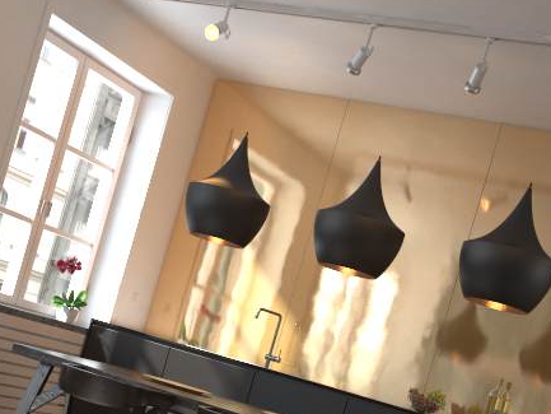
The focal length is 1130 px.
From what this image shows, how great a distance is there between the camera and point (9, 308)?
6.68 m

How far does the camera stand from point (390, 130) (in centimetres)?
764

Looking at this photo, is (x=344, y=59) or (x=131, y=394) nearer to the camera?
(x=131, y=394)

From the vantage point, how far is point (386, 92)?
24.3 ft

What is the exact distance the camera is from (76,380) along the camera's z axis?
4.56 m

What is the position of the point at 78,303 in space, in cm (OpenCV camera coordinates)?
(-129, 63, 733)

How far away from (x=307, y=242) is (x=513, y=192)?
4.58 ft

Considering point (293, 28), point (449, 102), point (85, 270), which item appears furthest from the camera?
point (85, 270)

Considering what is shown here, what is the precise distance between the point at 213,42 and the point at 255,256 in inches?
57.5

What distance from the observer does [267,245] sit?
25.6 ft

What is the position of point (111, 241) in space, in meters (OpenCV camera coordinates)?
(-1.13, 0.24, 7.77)

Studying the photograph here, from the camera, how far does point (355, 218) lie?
4.96m

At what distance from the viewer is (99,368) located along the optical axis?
4.94 metres

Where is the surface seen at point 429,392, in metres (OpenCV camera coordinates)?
(0.91, 1.09, 6.58)

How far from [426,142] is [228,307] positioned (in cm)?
174

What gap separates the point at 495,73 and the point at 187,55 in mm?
2353

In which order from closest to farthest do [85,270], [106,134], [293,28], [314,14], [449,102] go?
[314,14]
[293,28]
[449,102]
[85,270]
[106,134]

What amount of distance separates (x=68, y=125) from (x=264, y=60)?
1329 millimetres

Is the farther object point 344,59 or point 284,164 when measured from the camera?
point 284,164

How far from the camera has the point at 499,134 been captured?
733 cm

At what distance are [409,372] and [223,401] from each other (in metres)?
2.22

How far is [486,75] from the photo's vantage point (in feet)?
21.3
